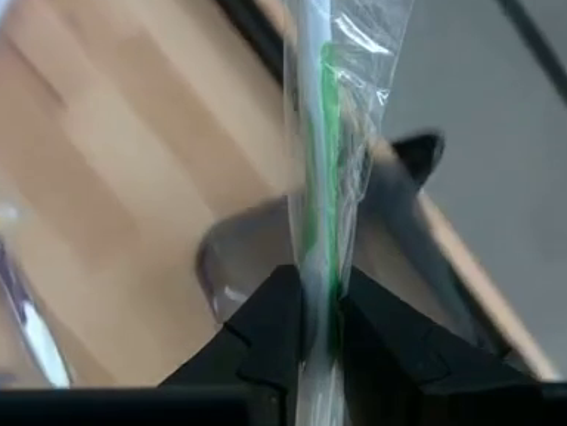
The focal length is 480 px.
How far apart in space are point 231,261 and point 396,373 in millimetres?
275

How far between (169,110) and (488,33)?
1409 mm

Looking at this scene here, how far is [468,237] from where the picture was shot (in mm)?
1386

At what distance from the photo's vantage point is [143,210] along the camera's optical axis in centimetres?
32.1

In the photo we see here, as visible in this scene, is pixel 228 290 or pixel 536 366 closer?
pixel 228 290

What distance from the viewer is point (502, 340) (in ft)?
1.227

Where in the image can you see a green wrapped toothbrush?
(325,122)

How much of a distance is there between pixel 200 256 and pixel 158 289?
0.114 feet

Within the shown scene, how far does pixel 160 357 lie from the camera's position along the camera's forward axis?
31.9cm

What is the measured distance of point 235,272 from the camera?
1.103 feet

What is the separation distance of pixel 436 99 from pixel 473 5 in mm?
336

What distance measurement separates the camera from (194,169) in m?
0.333

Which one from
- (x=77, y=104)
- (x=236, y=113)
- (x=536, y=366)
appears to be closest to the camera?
(x=77, y=104)

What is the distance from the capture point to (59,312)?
303 millimetres

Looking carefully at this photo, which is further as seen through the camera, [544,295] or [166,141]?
[544,295]

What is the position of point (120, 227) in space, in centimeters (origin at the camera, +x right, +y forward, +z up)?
(-10.8, 31.7, -0.9)

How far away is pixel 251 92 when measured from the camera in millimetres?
347

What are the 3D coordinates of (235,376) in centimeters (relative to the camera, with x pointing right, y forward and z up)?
(-0.6, 6.0, -2.0)
